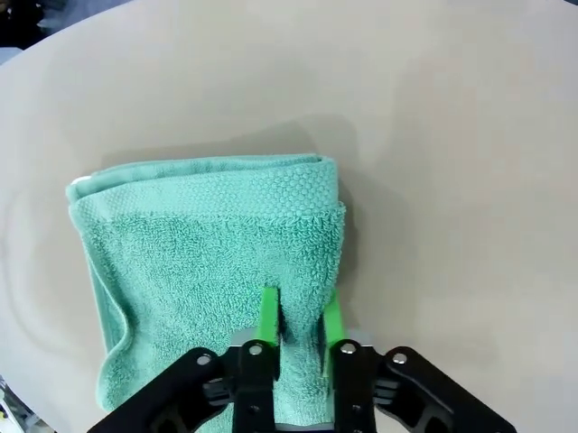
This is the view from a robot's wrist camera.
Q1. Estimate how far from the lens point (554,74) is.
A1. About 108 mm.

Q2. Estimate how far from the lens point (247,178) is.
A2. About 131 mm.

Q3. Estimate how far from the lens point (339,103) is.
A3. About 145 mm.

Q4. Estimate how far from the lens point (160,77) is.
A4. About 168 mm.

Q5. Estimate how far from the lens point (119,234) is.
A5. About 166 mm.

Q6. Estimate how far from the lens point (534,225) is.
A6. About 129 mm.

Q7. Can you estimate how far point (160,77) is from point (119,234)?
A7. About 94 mm.

Q8. So how far away from us is point (410,140) in this picture?
A8. About 140 mm.

